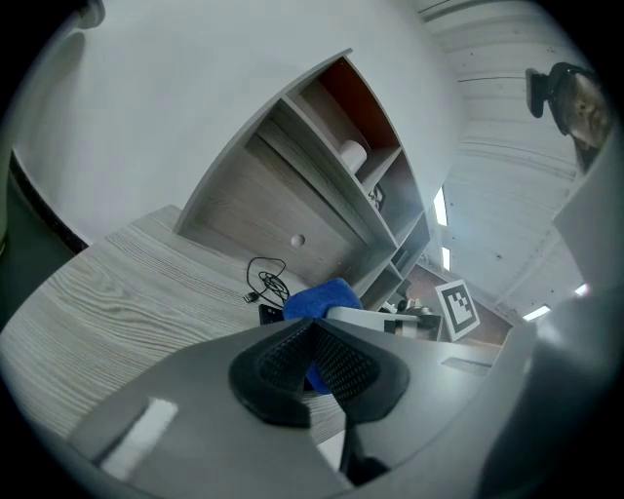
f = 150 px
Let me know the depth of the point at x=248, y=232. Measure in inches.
16.7 inches
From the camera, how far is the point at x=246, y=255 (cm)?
39.1 centimeters
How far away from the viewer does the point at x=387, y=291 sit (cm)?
73.0 centimeters
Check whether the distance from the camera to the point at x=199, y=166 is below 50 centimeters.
yes
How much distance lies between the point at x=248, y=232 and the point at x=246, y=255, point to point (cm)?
7.7 centimeters
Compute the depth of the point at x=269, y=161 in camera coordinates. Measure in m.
0.366 meters
